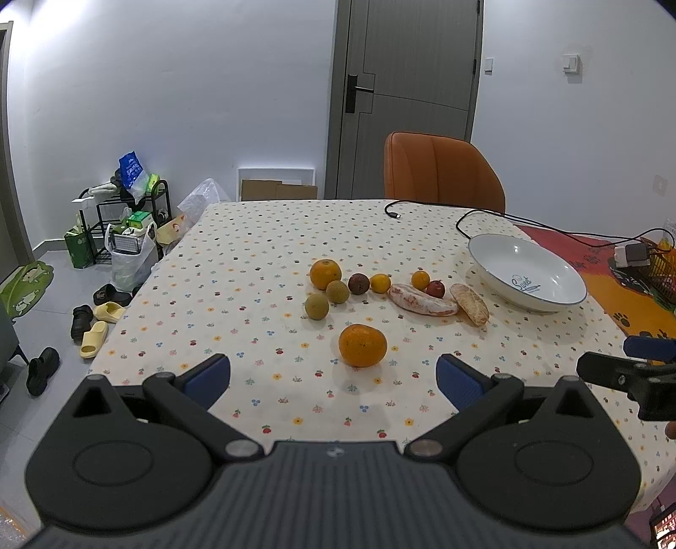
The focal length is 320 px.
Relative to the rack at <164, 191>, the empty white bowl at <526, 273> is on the right in the image.
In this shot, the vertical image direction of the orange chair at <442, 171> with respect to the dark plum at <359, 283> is up.
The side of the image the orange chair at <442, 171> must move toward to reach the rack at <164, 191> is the left.
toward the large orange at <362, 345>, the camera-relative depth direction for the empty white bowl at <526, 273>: closer
